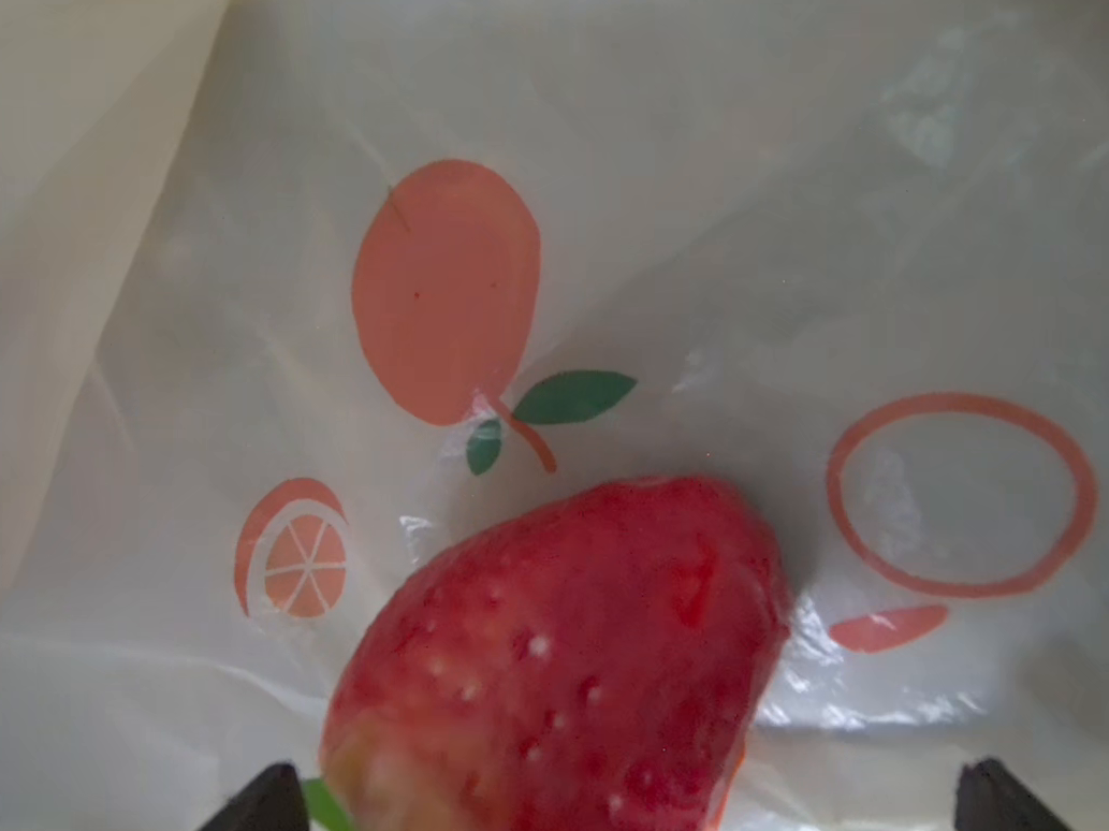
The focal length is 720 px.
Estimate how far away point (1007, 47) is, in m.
0.087
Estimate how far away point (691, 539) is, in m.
0.104
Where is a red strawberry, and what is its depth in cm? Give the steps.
Location: (558, 673)
Edge pixels: (401, 588), (722, 795)
Size in pixels = sqrt((722 - 401)^2 + (795 - 588)^2) = 382 px
Actual size: about 5.3 cm
Distance from the camera = focal length * actual size / size in pixels = 720 * 5.3 / 382 = 10.0 cm
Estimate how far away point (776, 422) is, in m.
0.111
